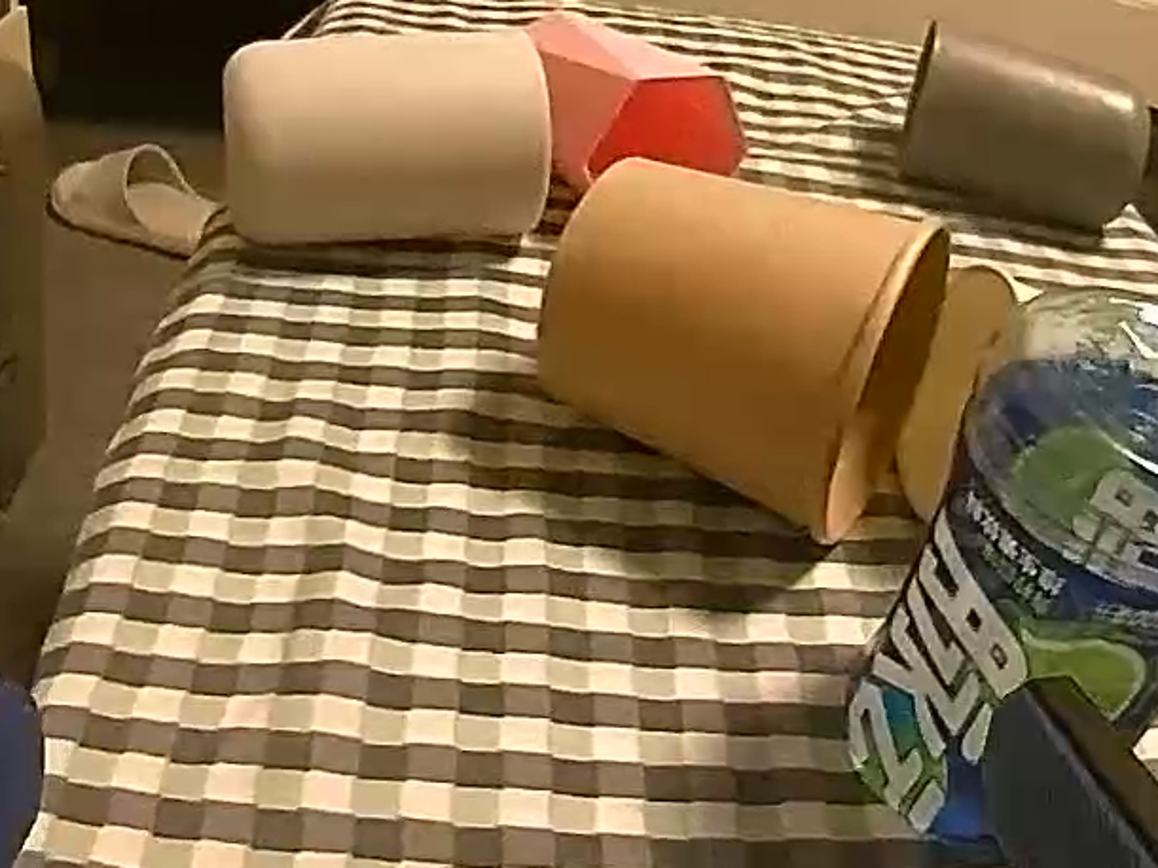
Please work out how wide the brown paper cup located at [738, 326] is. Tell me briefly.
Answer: Somewhere near 7.1 cm.
